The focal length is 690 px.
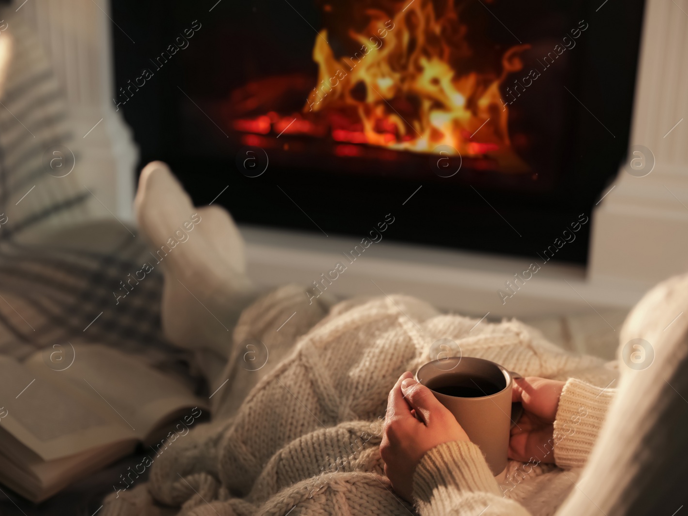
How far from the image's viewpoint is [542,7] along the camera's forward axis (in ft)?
4.26

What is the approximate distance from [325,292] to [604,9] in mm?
735

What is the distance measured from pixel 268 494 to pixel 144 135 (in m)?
1.21

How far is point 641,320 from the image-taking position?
1.60 ft

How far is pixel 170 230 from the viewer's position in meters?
1.04

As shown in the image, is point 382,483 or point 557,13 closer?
point 382,483

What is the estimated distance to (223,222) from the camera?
3.73 ft

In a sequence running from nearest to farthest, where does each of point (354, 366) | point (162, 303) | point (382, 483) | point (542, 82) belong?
point (382, 483) → point (354, 366) → point (162, 303) → point (542, 82)

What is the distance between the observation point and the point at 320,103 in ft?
4.91

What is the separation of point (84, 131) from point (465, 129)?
0.88m

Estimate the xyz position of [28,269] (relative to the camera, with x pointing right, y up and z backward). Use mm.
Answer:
(-602, -21, -1313)

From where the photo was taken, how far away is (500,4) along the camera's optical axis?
132 centimetres

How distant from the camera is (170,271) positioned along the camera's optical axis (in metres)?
1.05

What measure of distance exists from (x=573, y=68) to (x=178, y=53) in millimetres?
859

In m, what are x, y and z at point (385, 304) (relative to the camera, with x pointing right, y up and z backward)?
(0.05, -0.05, -0.77)

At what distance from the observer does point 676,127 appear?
1246 mm

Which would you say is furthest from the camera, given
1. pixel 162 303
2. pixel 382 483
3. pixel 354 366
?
pixel 162 303

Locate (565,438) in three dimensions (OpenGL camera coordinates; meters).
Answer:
(0.20, -0.16, -0.60)

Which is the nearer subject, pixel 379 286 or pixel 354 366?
pixel 354 366

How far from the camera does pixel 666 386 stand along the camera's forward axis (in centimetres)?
37

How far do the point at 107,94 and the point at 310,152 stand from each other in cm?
51

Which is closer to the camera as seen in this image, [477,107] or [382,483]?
[382,483]

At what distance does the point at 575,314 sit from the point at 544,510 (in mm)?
824
